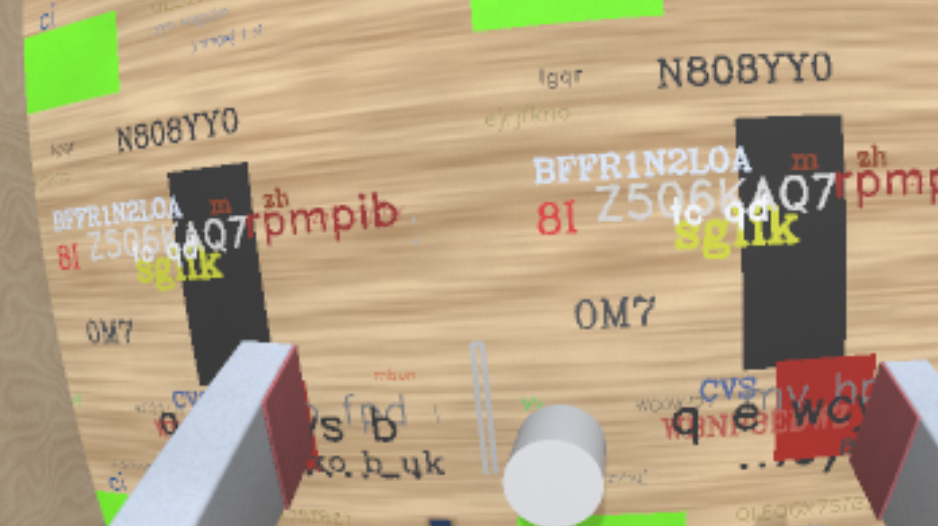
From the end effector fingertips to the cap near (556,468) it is 9 cm.
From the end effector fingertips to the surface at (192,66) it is 19 cm.
